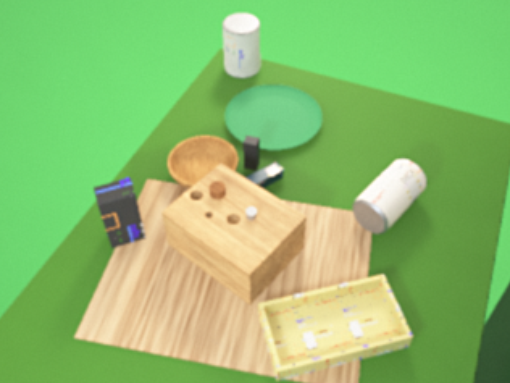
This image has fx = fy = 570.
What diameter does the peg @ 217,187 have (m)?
0.024
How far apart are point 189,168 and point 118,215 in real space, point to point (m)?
0.187
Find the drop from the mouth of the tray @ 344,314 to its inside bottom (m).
0.023
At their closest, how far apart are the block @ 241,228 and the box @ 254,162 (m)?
0.072
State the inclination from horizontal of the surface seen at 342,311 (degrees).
0
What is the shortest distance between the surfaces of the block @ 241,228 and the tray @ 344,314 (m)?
0.018
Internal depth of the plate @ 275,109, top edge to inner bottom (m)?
0.010
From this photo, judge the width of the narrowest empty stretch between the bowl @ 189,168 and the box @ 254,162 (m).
0.011
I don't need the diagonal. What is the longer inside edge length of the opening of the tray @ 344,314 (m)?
0.174
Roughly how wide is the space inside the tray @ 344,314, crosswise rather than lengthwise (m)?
0.088
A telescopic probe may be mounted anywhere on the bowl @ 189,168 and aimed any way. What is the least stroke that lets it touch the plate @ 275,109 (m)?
0.039
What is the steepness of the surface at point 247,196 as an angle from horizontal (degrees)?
0
